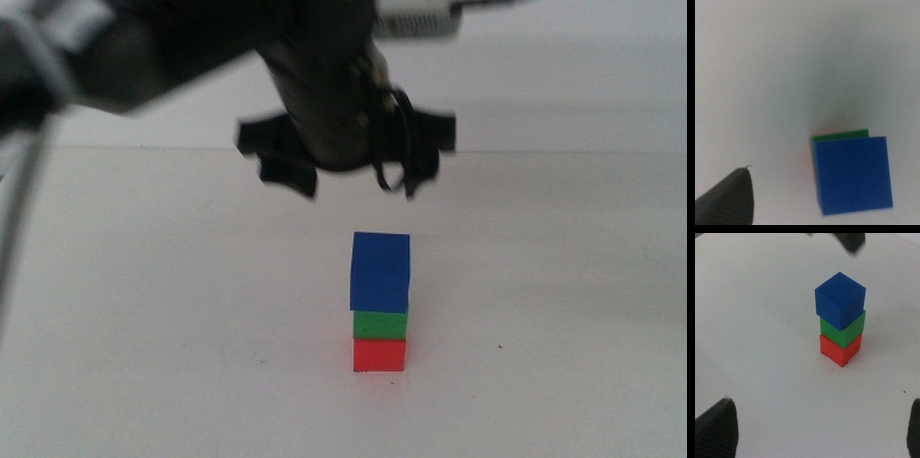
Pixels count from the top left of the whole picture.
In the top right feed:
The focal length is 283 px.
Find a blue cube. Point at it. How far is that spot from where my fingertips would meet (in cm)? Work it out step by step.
Where the fingertips would meet: at (839, 186), depth: about 11.9 cm
Blue cube: at (853, 175), depth: about 21.0 cm
Forward = object depth - fingertip depth = 21.0 - 11.9 = 9.1 cm
Right of the fingertips: about 1.3 cm
Down from the fingertips: about 1.5 cm
Straight-line distance = sqrt(forward^2 + right^2 + down^2) = sqrt(9.1^2 + 1.3^2 + 1.5^2) = 9.3 cm
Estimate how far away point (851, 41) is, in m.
0.33
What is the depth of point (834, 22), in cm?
33.1
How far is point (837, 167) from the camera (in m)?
0.21
